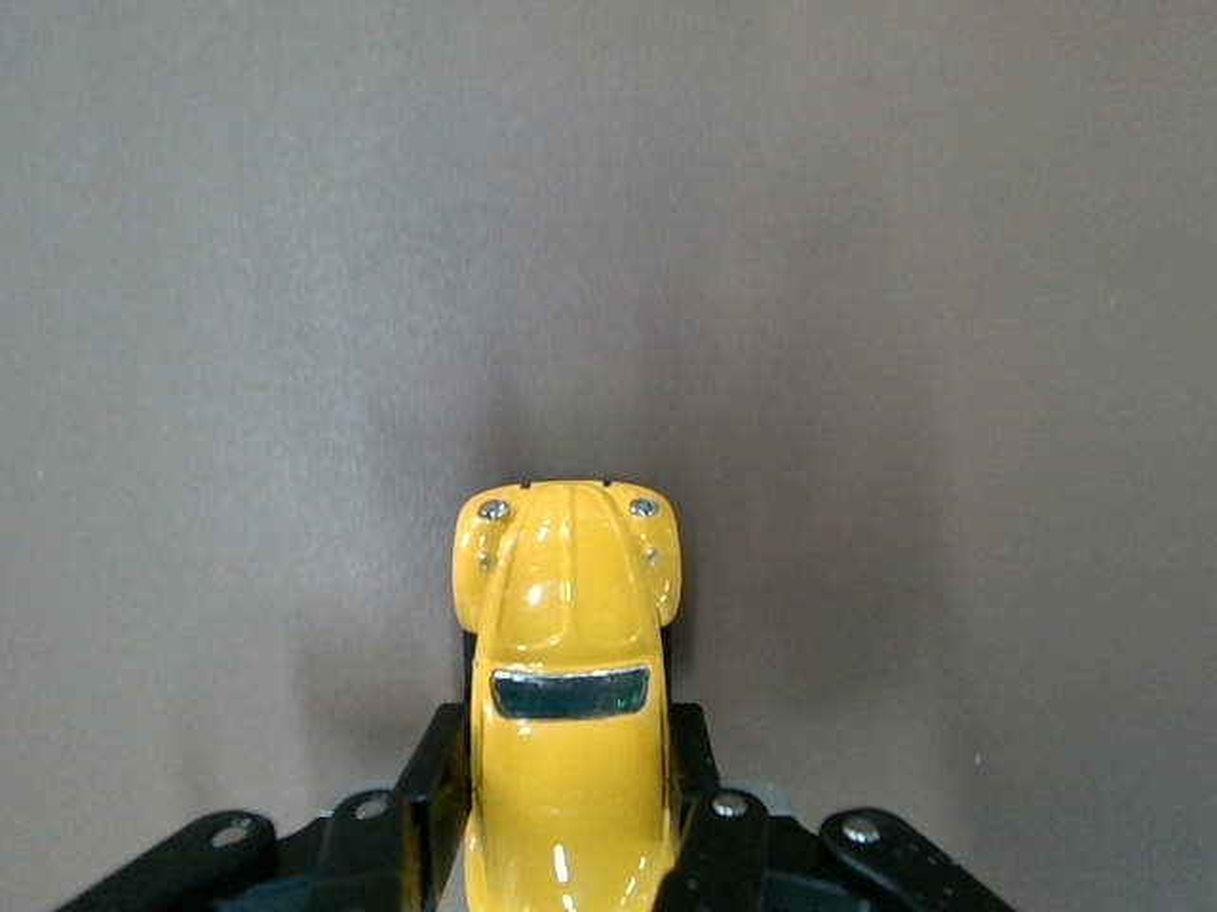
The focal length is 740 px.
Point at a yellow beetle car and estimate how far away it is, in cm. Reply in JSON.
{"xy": [563, 565], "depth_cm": 14.0}
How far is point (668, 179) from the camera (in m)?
0.164
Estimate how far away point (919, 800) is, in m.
0.180
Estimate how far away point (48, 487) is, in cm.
15.5
